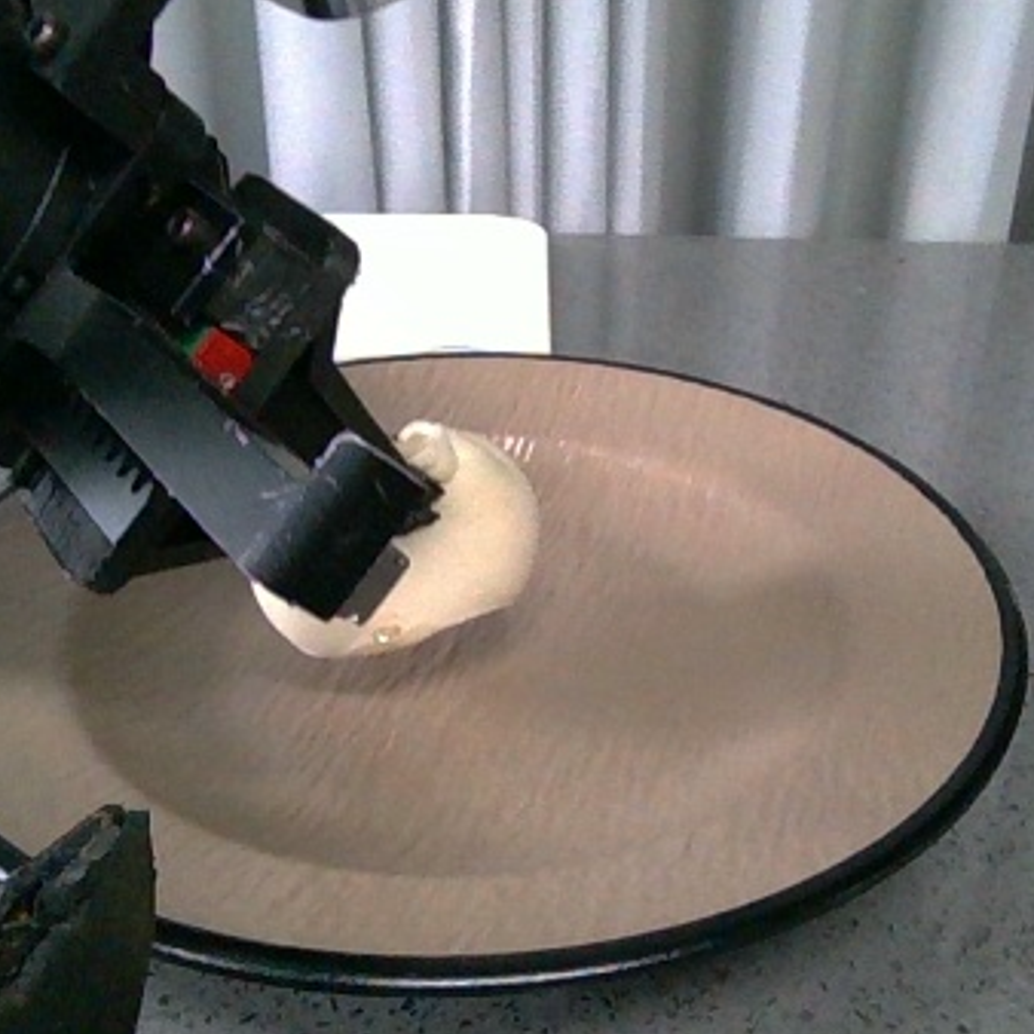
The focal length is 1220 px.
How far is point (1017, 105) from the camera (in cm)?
61.1
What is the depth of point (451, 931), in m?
0.170
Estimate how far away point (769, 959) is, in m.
0.221
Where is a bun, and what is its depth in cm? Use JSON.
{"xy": [451, 543], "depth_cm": 23.0}
